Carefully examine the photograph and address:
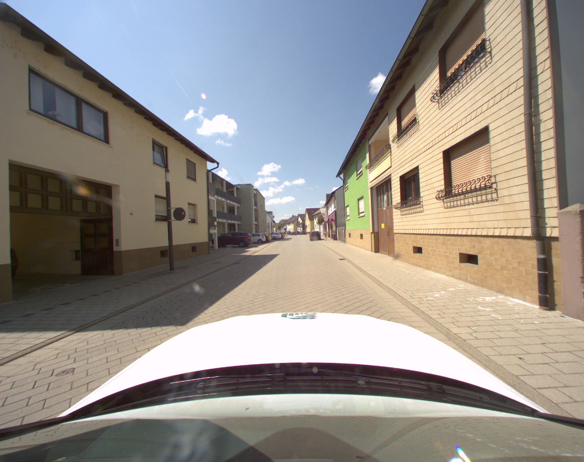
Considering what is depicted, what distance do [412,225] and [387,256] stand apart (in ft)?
12.1

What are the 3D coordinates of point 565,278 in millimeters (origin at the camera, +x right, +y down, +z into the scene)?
(4125, 727, 3342)

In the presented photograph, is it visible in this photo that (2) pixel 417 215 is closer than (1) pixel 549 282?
No

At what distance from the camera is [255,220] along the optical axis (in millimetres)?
41776

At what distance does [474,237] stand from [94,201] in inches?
487

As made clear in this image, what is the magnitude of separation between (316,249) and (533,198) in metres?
14.6

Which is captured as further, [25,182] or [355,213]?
[355,213]

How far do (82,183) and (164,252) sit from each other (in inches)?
194

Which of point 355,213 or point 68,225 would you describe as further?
point 355,213

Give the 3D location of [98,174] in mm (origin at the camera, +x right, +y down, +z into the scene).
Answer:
(-7297, -2007, 8078)

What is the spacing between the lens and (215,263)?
11926mm

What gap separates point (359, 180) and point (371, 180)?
128 inches

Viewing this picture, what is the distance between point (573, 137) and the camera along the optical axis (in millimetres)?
3481

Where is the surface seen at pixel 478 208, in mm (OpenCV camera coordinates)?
(4196, -474, 5026)

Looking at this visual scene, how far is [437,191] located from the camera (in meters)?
6.49

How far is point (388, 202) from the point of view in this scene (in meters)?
11.6

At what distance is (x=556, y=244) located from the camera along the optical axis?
3.46 metres

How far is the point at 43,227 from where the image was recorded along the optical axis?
957 cm

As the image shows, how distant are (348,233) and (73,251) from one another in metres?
18.5

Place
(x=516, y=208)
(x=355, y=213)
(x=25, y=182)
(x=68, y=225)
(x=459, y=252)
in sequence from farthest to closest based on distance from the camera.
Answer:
(x=355, y=213) → (x=68, y=225) → (x=25, y=182) → (x=459, y=252) → (x=516, y=208)

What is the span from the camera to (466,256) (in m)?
5.82

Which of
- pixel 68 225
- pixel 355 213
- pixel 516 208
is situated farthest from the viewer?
pixel 355 213

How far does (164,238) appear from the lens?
457 inches
